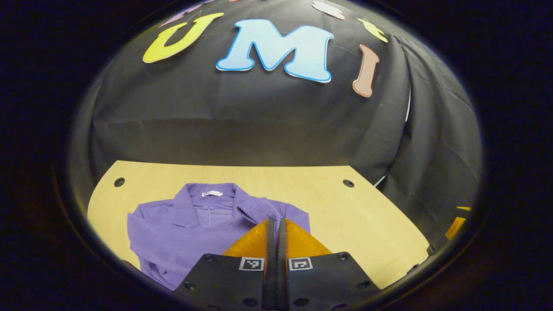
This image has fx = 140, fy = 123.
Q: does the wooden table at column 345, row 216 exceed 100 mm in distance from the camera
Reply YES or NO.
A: YES.
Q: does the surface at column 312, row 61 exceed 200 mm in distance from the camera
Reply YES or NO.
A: YES.
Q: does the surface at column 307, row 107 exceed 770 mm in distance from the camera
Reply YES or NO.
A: NO.
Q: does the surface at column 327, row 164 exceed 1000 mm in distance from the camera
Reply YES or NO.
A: NO.
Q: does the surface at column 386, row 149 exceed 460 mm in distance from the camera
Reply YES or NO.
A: YES.
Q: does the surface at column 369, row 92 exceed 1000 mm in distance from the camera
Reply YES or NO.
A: NO.
